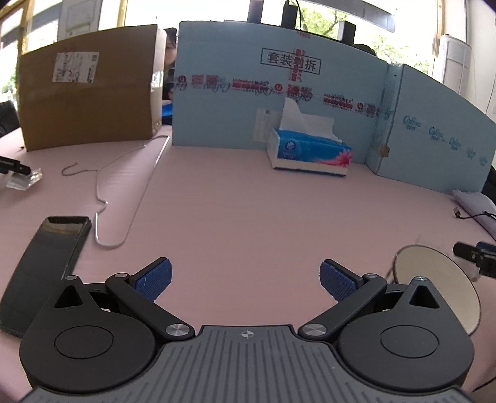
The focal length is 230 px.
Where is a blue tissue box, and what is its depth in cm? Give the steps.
Location: (290, 150)
Edges: (307, 171), (311, 135)
Size in the image = √((311 - 307)² + (171 - 135)²) = 36 px
True size ≈ 7.0 cm
Depth = focal length · true size / size in the image = 230 · 7.0 / 36 = 44.7 cm
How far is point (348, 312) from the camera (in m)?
0.066
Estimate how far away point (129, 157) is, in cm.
42.4
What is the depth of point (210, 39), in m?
0.381
